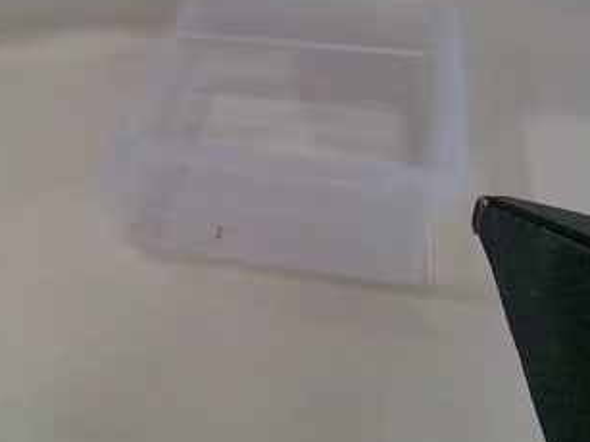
**Question:** Can you tell me which is farther away, the spot at x=127, y=279 or the spot at x=54, y=56?
**Answer:** The spot at x=54, y=56.

**Question:** How far away from the viewer does the spot at x=168, y=196 sit?
**Answer:** Roughly 9.8 in.

**Question:** distance from camera to the spot at x=298, y=122?
**Answer:** Roughly 11.0 in.

**Question:** Is the spot at x=350, y=89 or is the spot at x=287, y=329 the farther one from the camera?
**Answer:** The spot at x=350, y=89.

**Question:** depth from camera for the spot at x=346, y=81
**Answer:** Roughly 11.8 in.

